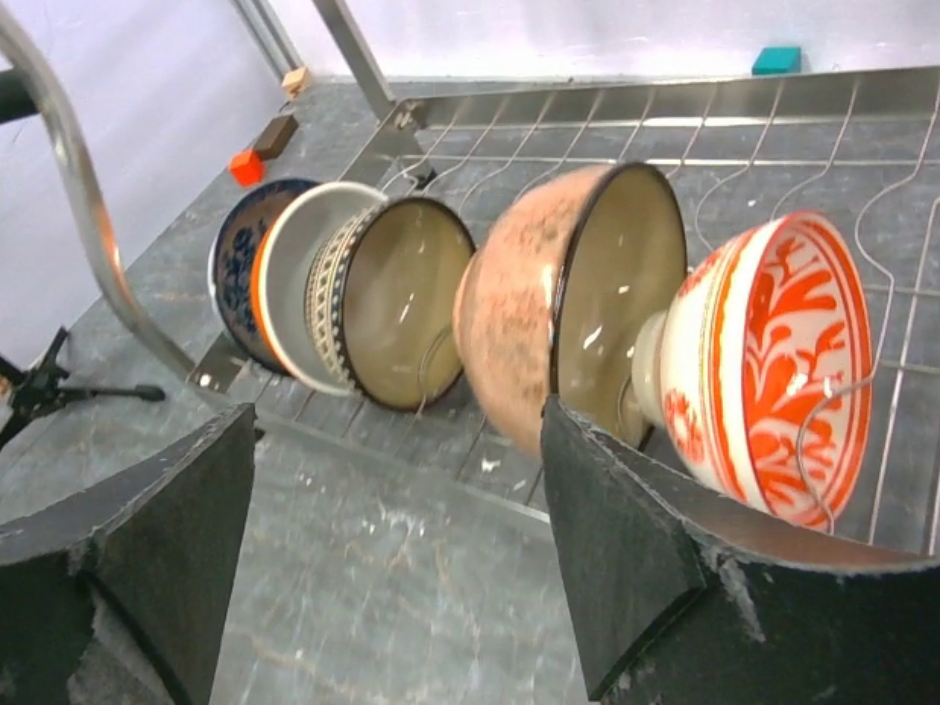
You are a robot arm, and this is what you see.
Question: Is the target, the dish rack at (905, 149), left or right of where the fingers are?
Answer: right

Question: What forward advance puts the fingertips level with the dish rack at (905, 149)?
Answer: approximately 249 mm

